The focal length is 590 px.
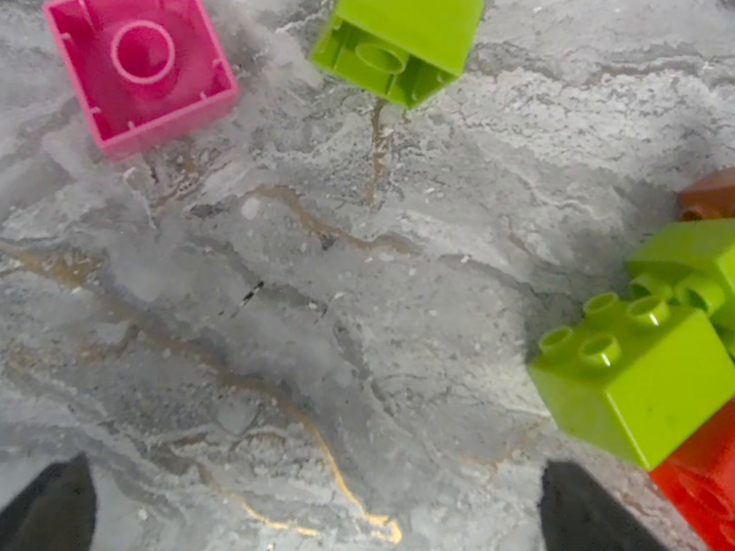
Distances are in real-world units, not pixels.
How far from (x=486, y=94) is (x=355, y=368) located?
0.260 feet

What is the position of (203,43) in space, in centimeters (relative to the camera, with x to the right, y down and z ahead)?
(-3.7, -4.9, 12.4)

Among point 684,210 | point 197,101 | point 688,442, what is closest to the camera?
point 197,101

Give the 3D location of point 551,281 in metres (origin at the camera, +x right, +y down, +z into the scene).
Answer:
(0.050, 0.000, 0.171)

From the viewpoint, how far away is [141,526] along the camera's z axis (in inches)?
5.56

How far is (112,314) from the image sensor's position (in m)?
0.14

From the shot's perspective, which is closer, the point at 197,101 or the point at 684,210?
the point at 197,101

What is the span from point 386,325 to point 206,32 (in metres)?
0.08

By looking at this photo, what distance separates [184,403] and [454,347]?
7.0 cm

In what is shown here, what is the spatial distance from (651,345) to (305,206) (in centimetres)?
8.5

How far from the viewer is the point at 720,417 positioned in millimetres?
153

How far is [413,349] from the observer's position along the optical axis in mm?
159

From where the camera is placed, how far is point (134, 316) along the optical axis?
0.14m

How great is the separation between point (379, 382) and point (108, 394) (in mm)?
65

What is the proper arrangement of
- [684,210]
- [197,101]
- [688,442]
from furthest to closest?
[684,210]
[688,442]
[197,101]

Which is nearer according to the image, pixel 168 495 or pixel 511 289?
pixel 168 495

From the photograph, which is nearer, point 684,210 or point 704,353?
point 704,353

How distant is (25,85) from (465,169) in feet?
0.38

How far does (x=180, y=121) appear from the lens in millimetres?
123

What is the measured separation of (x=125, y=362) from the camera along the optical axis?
0.455 ft

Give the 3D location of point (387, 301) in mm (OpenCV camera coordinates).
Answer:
(4, 5, 157)

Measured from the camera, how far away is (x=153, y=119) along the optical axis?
0.12 meters

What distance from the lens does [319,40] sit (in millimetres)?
137
